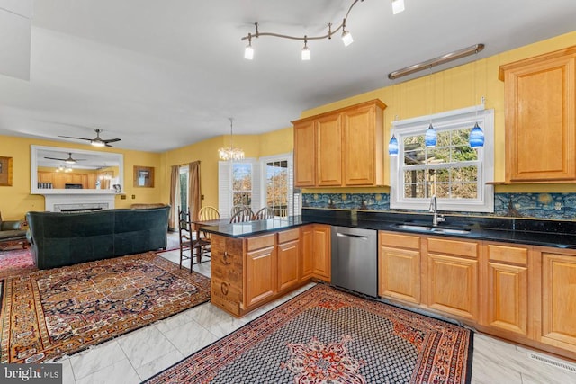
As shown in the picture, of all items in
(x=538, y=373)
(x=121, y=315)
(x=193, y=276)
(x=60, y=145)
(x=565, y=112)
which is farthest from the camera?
(x=60, y=145)

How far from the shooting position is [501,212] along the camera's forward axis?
8.04 ft

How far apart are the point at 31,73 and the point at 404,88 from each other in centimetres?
454

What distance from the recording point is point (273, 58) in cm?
250

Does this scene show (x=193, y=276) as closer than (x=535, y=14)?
No

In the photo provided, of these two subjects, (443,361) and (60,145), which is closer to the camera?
(443,361)

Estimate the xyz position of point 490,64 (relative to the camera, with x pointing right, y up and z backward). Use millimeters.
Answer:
(2182, 1374, -2512)

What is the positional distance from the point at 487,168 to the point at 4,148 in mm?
9549

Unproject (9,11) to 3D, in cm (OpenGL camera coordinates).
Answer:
(-151, 98, -126)

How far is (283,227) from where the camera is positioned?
9.05 feet

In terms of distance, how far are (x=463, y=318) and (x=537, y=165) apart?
1.53 m

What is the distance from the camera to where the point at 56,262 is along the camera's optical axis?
3834 millimetres

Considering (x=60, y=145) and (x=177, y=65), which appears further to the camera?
(x=60, y=145)

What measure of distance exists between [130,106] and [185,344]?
12.4ft

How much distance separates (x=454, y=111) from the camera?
8.89 ft

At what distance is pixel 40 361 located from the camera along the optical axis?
5.84ft

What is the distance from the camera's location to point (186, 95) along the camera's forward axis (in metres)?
3.49

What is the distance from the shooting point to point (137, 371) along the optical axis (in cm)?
168

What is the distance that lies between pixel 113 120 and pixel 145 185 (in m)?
3.93

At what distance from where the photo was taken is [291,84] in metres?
3.12

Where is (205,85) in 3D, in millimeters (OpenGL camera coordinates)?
(-1117, 1440, -3168)

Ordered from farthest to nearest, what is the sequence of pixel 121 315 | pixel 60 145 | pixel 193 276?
pixel 60 145 → pixel 193 276 → pixel 121 315

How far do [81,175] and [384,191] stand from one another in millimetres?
8306
